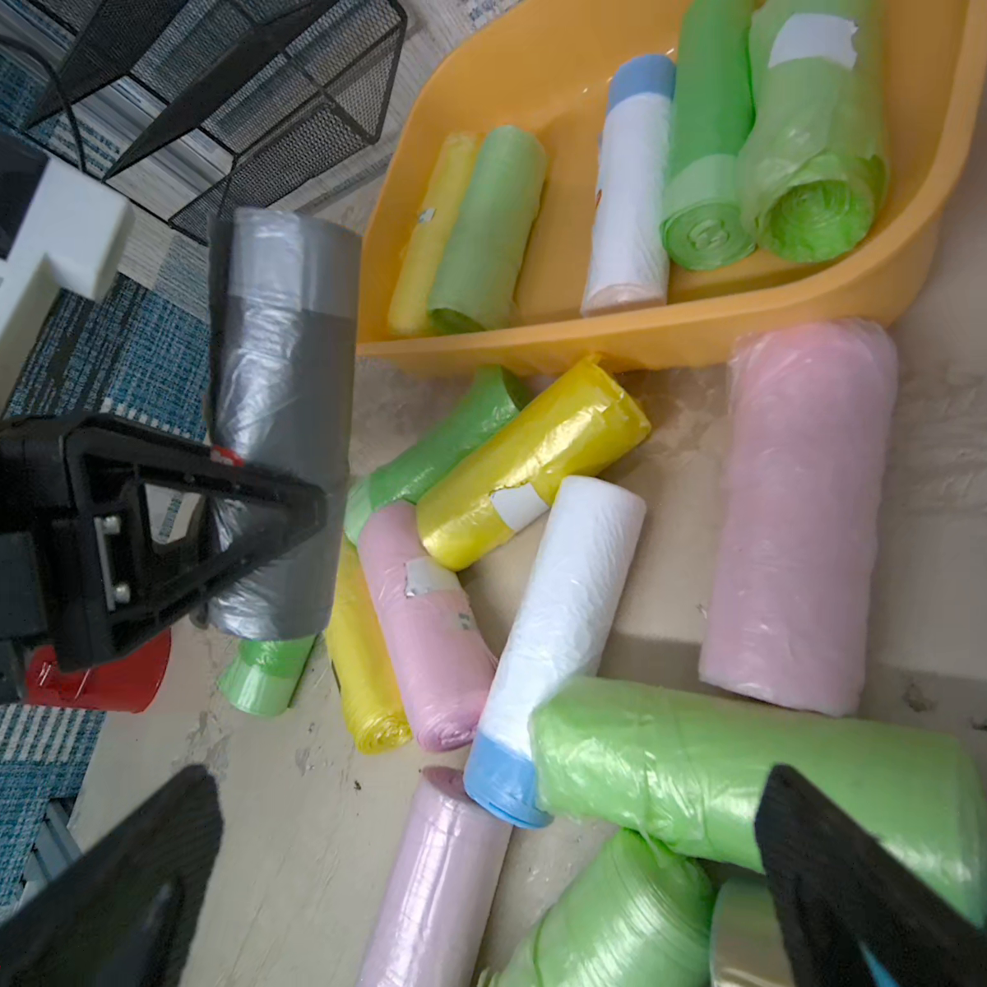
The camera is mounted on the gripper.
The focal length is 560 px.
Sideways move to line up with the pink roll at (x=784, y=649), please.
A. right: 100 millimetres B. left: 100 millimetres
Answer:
A
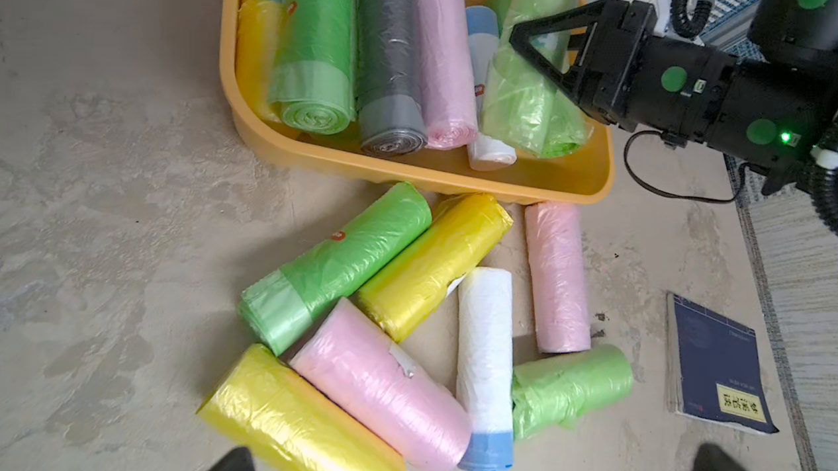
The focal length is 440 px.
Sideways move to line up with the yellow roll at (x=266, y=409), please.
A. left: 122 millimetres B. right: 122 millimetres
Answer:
A
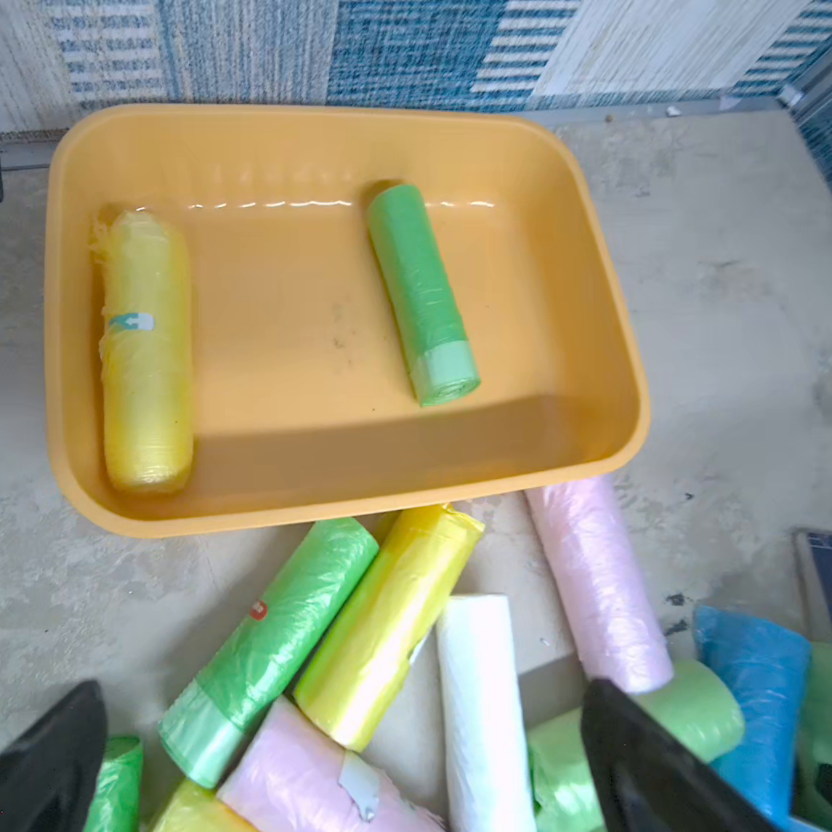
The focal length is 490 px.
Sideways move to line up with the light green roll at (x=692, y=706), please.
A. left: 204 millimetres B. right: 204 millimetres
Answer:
B
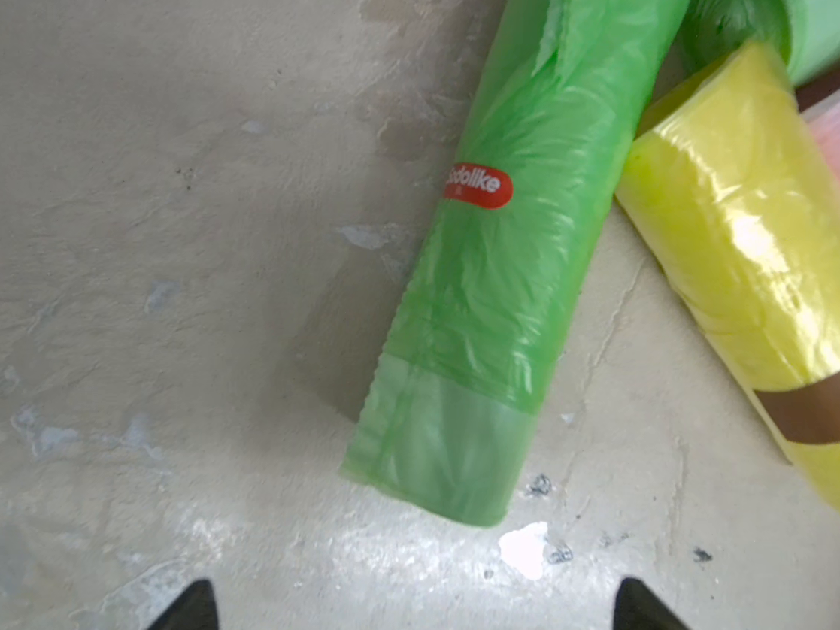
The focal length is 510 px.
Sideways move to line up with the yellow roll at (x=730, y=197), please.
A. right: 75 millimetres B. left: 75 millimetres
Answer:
A
